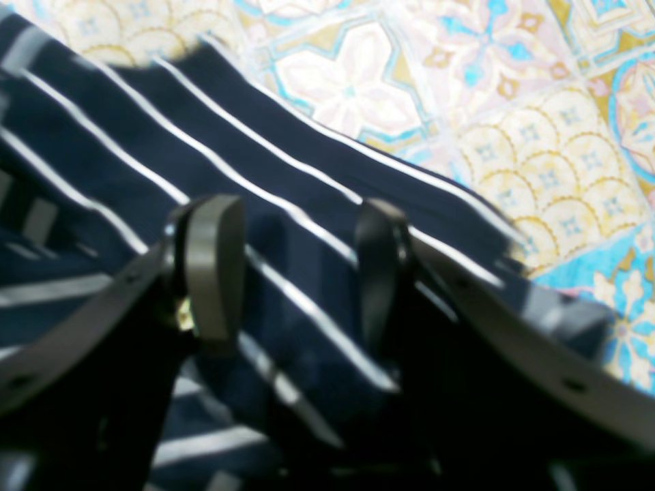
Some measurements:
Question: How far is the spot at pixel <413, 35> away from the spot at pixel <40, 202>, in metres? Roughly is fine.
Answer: Approx. 0.20 metres.

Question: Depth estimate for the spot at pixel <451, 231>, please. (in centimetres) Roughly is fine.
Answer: Approx. 17 centimetres.

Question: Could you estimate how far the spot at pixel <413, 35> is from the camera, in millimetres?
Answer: Approx. 215 millimetres.

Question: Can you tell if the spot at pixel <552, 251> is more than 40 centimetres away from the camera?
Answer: Nope.

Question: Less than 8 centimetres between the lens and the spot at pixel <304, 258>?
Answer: Nope.

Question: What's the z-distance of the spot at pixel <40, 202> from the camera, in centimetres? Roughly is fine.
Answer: Approx. 13 centimetres.

